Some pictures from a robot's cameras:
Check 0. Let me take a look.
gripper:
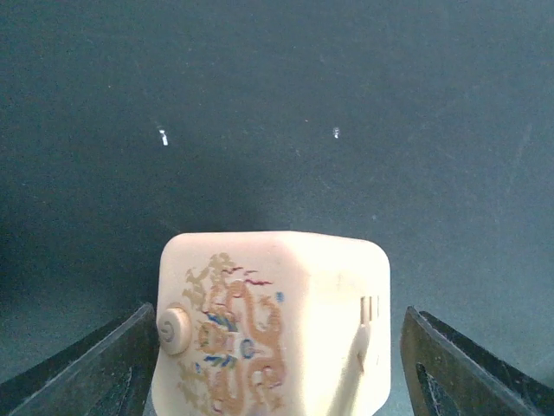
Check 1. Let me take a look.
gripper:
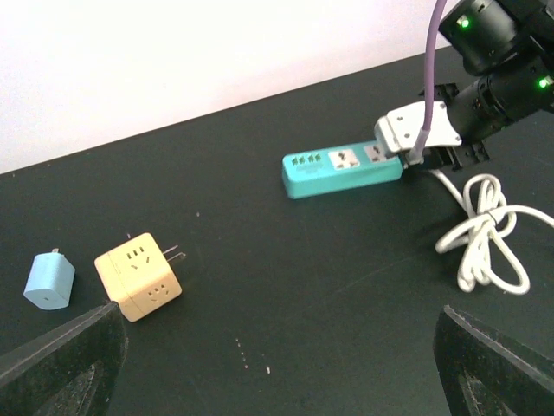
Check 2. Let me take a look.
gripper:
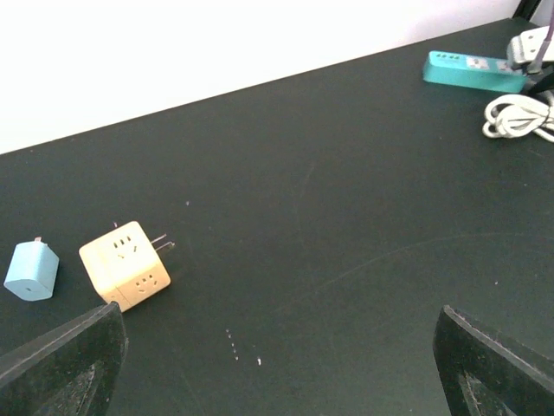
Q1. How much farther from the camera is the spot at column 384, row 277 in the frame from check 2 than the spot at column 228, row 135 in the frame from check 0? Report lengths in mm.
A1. 207mm

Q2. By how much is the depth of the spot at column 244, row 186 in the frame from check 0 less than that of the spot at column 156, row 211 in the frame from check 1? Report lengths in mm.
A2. 283mm

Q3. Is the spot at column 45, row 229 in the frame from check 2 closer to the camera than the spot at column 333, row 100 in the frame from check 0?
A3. no

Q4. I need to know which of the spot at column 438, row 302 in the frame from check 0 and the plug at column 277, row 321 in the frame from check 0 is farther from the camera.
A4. the spot at column 438, row 302 in the frame from check 0

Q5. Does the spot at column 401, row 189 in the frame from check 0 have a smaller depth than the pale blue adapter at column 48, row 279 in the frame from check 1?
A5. yes

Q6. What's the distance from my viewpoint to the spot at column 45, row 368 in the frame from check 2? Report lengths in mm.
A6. 65mm

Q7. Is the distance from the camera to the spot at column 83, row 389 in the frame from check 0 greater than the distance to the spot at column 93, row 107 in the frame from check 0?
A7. no

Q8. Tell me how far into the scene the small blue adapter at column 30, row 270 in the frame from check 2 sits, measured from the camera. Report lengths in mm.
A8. 310mm

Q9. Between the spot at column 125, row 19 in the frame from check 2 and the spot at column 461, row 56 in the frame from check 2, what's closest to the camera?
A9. the spot at column 125, row 19 in the frame from check 2

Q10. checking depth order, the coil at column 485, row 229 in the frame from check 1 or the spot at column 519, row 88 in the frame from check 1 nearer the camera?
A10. the spot at column 519, row 88 in the frame from check 1

